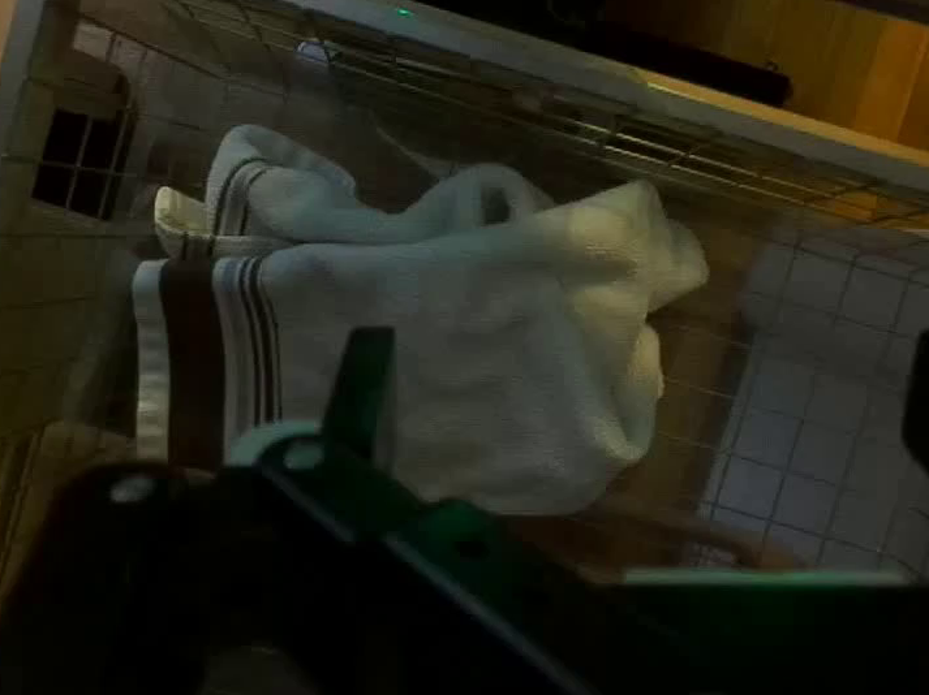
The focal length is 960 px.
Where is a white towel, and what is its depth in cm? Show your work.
Location: (515, 281)
Edges: (133, 284), (658, 359)
Span in pixels = √((658 - 133)² + (359 - 284)²) = 530 px
True span ≈ 28.9 cm
Depth = focal length · true span / span in pixels = 960 · 28.9 / 530 = 52.3 cm
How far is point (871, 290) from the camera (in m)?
0.57
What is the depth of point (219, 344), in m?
0.52
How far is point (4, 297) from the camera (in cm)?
42.4
